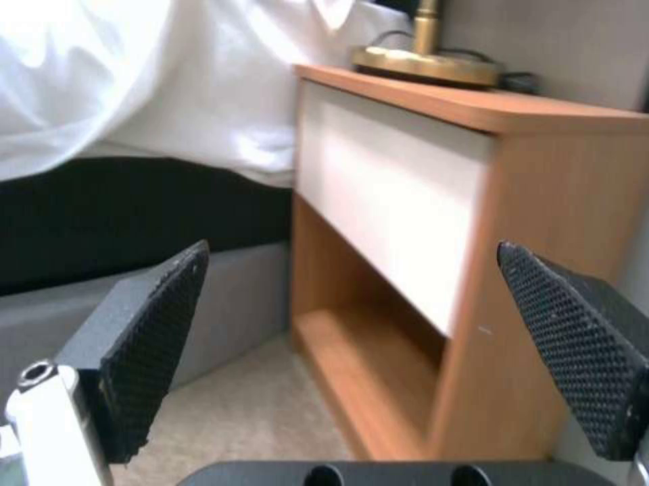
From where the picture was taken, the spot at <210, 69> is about 50.2 cm away.
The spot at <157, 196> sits 51.8 cm from the camera.
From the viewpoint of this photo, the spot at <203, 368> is 63.9 cm away.
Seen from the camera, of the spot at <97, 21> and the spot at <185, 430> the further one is the spot at <185, 430>.
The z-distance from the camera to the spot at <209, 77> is 50.3 cm.
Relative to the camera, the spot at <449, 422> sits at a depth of 36.3 cm.
